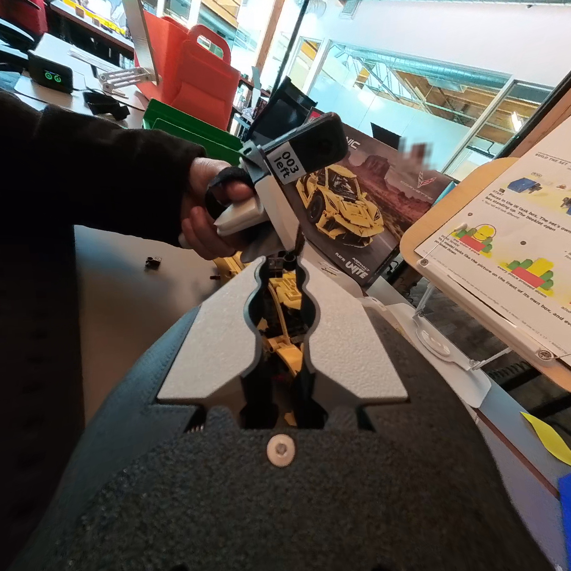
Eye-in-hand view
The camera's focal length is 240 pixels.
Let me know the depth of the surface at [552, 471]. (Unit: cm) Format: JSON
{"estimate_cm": 35.6}

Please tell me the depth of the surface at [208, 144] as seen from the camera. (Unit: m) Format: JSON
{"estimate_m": 0.540}

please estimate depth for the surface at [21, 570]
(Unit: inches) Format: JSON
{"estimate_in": 1.5}

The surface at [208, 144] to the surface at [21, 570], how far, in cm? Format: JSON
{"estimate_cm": 63.3}

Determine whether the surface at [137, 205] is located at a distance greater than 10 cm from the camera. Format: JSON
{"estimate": true}

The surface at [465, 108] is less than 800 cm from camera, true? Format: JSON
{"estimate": true}

